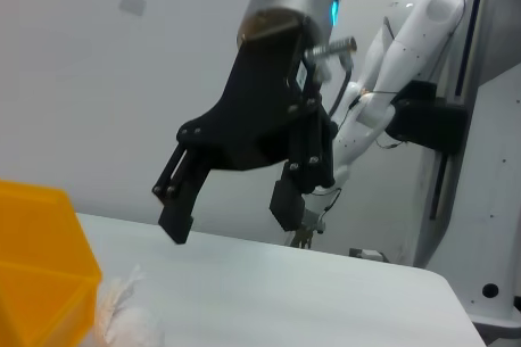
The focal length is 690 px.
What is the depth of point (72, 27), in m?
0.862
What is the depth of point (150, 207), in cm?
89.7
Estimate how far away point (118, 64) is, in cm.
86.4
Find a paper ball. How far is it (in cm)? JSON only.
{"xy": [127, 333], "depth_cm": 49.2}
